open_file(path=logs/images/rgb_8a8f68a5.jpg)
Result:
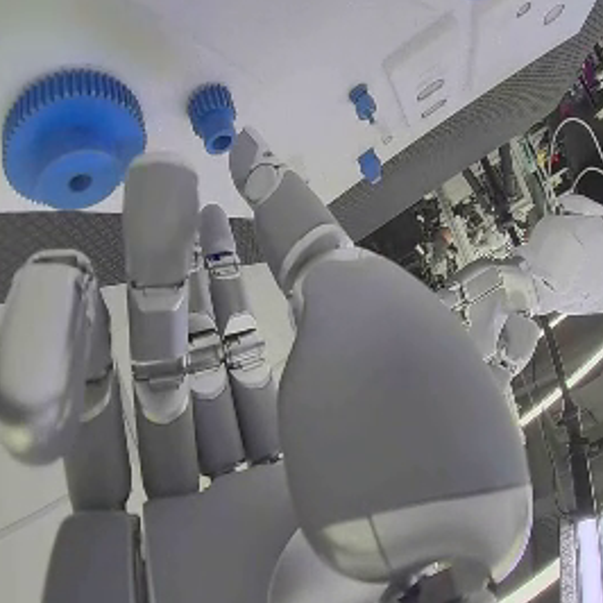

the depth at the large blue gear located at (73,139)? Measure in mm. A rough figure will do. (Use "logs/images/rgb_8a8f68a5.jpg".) about 84 millimeters
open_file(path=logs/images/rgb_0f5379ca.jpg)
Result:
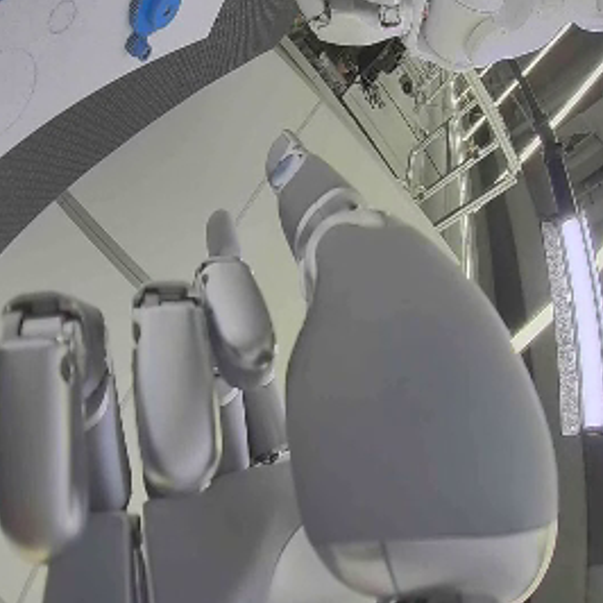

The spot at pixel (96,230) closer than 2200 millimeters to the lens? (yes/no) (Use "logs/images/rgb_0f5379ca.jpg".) yes
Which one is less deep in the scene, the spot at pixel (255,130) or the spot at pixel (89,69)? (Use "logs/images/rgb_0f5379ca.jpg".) the spot at pixel (89,69)
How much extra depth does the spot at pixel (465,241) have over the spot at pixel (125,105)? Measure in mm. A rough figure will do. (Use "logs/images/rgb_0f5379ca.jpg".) about 2196 millimeters
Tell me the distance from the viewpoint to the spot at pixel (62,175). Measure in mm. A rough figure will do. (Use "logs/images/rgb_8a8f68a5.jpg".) about 89 millimeters
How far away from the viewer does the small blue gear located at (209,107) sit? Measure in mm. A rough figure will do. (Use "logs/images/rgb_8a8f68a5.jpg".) about 123 millimeters
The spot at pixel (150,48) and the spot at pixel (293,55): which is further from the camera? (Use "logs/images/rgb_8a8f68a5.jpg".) the spot at pixel (293,55)
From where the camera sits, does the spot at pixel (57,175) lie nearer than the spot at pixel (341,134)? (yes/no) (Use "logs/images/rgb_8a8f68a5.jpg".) yes
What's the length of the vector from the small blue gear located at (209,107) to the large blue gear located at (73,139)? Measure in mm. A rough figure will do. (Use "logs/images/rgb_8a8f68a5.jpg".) about 60 millimeters
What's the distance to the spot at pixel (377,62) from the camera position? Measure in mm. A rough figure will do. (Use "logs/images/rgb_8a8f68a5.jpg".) about 161 millimeters
